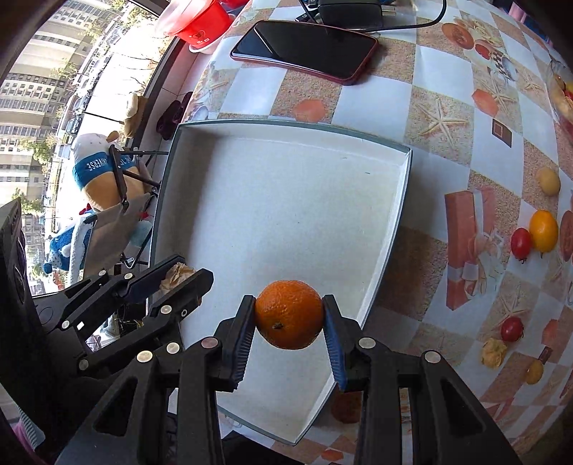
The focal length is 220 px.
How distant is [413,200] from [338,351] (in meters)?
0.123

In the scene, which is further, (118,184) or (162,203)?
(118,184)

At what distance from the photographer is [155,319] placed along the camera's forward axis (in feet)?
0.327

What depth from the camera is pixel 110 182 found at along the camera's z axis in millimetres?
463

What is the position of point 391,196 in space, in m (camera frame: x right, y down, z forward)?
(0.075, -0.035, 0.145)

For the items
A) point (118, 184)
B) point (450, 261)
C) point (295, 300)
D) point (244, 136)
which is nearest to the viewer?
point (295, 300)

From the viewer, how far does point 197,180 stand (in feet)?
0.670

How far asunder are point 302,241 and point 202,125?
0.456 ft

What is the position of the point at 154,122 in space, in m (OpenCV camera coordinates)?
(-0.715, -0.650, 0.876)

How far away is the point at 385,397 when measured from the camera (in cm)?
4.9

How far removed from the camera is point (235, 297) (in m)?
0.195

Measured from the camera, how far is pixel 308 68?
154 mm

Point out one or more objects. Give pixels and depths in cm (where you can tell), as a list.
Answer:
- phone (304, 48)
- shallow white tray (398, 200): 12.9 cm

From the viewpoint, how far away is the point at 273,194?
177mm

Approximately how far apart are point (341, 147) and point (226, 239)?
126 millimetres

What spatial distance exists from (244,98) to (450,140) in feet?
0.642

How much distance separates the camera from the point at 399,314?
15.0 centimetres

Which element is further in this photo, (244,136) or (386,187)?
(244,136)
